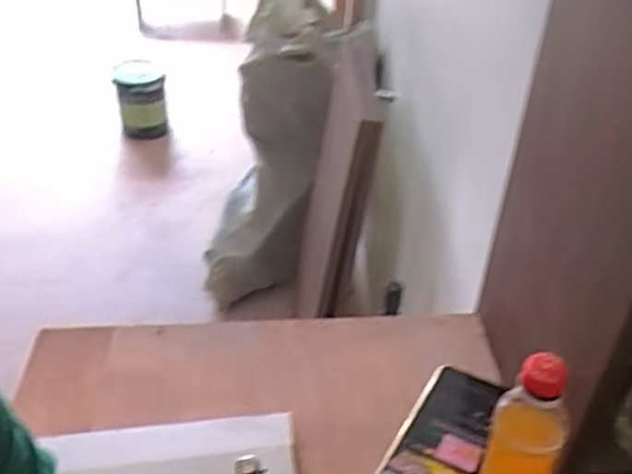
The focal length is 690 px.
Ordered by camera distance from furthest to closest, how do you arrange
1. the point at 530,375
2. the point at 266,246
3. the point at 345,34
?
1. the point at 266,246
2. the point at 345,34
3. the point at 530,375

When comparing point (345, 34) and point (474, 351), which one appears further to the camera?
point (345, 34)

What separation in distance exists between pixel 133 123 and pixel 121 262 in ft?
2.23

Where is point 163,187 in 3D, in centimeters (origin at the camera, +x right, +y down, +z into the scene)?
(-45.1, -14.9, 214.4)

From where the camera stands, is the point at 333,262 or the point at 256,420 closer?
the point at 256,420

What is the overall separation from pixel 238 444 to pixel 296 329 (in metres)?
0.16

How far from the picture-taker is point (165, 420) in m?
0.64

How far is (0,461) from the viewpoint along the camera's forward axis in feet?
1.43

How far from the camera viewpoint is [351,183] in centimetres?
161.7

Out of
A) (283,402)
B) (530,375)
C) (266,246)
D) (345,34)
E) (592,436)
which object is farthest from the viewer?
(266,246)

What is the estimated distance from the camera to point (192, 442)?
607 millimetres

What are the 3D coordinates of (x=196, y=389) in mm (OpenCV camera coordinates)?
(-110, 144, 672)

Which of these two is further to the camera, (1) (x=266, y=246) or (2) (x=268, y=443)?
(1) (x=266, y=246)

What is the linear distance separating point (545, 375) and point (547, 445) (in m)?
0.06

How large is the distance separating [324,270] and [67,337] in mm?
1057

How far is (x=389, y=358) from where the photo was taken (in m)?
0.71

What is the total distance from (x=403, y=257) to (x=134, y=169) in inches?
42.37

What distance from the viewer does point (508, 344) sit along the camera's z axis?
0.71m

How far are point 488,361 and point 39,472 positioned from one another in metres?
0.43

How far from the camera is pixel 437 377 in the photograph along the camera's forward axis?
0.68 m

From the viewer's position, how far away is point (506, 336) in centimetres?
70.7

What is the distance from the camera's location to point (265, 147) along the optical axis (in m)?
1.79

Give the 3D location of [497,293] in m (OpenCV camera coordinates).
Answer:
(0.190, 0.059, 0.707)
